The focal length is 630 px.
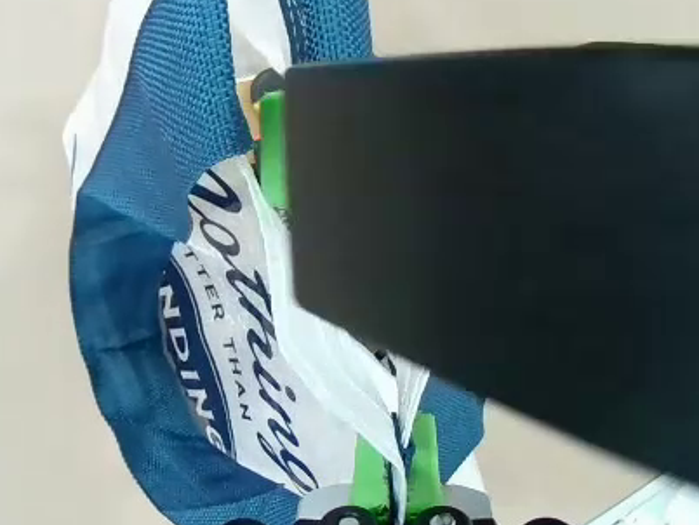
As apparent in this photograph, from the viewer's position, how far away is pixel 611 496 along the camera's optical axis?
505 mm

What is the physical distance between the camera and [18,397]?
0.349 meters

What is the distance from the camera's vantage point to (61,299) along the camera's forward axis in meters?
0.356

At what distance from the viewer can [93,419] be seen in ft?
1.196

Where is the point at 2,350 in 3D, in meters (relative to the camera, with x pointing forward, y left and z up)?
(0.345, 0.213, -0.053)

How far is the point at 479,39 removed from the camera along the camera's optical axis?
430mm

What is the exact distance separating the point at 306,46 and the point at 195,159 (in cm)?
3.2

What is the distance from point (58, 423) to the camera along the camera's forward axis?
358mm

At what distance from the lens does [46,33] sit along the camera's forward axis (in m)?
0.341

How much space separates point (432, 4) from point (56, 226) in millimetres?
290

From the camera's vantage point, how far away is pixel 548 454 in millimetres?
476

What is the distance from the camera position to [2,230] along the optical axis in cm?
34.2

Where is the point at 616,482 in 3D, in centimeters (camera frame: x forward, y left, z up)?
(50.4, -23.6, -19.7)

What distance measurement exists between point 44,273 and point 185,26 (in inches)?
11.31

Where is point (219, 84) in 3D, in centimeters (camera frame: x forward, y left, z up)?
(11.8, 2.6, 3.5)

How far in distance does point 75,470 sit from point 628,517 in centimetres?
47.1

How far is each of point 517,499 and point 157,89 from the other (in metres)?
0.448
